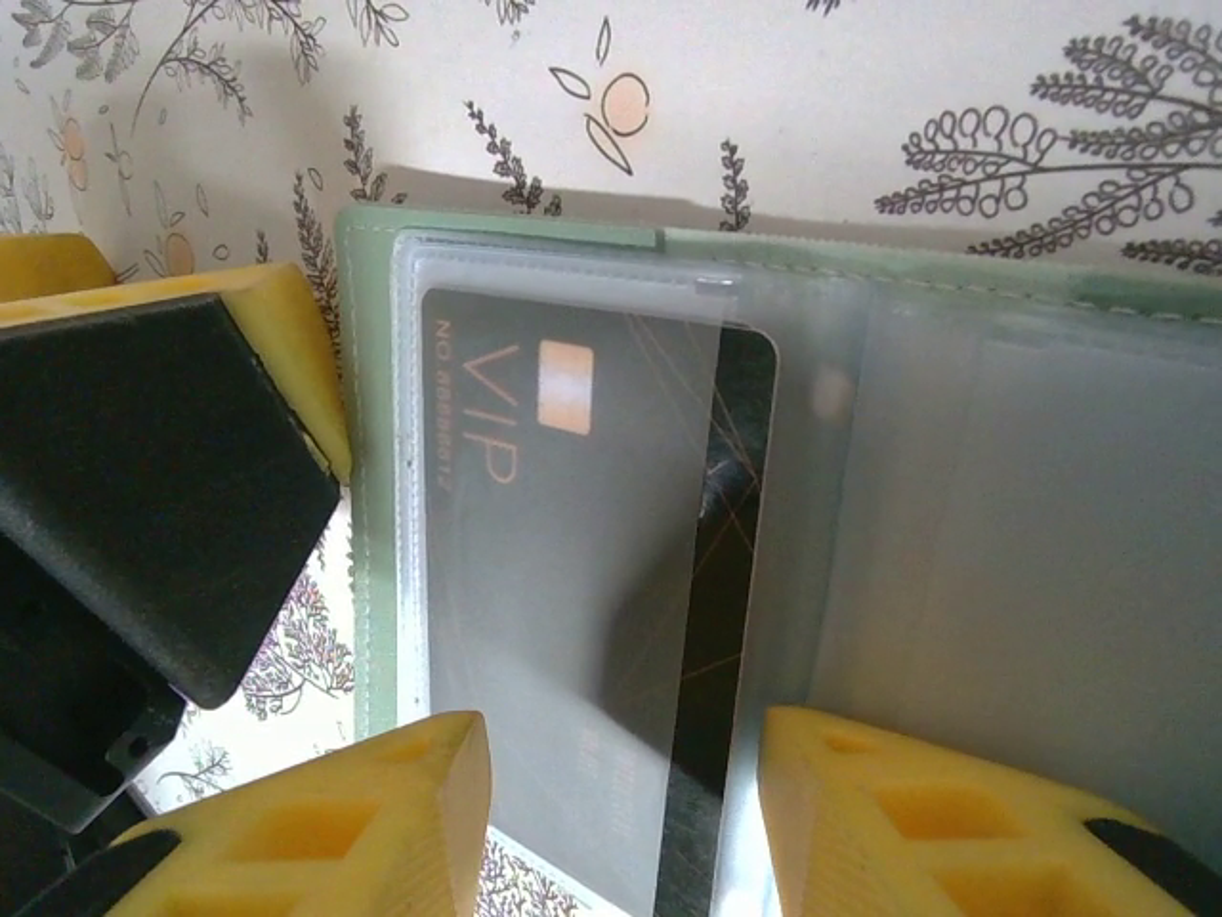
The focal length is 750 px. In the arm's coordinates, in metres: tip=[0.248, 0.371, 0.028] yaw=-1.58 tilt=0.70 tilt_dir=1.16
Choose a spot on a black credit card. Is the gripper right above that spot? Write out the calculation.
Black credit card: pixel (573, 554)
Spot straight below the gripper: (680, 701)
Gap right in the picture ≈ -0.017 m
Gap up in the picture ≈ 0.019 m
Picture right, in the arm's axes = (cos(yaw), sin(yaw)) = (cos(-1.58), sin(-1.58)) = (-0.009, -1.000)
Picture up, in the arm's axes = (-sin(yaw), cos(yaw)) = (1.000, -0.009)
Move = gap right × picture right + gap up × picture up = -0.017 × (-0.009, -1.000) + 0.019 × (1.000, -0.009) = (0.019, 0.017) m
Goal = tip + move = (0.248, 0.371) + (0.019, 0.017) = (0.267, 0.388) m
Distance to move = √(0.019² + 0.017²) = 0.025 m
Lined up (within 0.02 m)? 0.025 ≥ 0.02, so no
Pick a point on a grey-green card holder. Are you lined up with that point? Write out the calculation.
Grey-green card holder: pixel (373, 440)
Spot straight below the gripper: (680, 701)
Gap right in the picture ≈ -0.061 m
Gap up in the picture ≈ 0.032 m
Picture right, in the arm's axes = (cos(yaw), sin(yaw)) = (cos(-1.58), sin(-1.58)) = (-0.009, -1.000)
Picture up, in the arm's axes = (-sin(yaw), cos(yaw)) = (1.000, -0.009)
Move = gap right × picture right + gap up × picture up = -0.061 × (-0.009, -1.000) + 0.032 × (1.000, -0.009) = (0.033, 0.061) m
Goal = tip + move = (0.248, 0.371) + (0.033, 0.061) = (0.281, 0.432) m
Distance to move = √(0.033² + 0.061²) = 0.069 m
Lined up (within 0.02 m)? 0.069 ≥ 0.02, so no
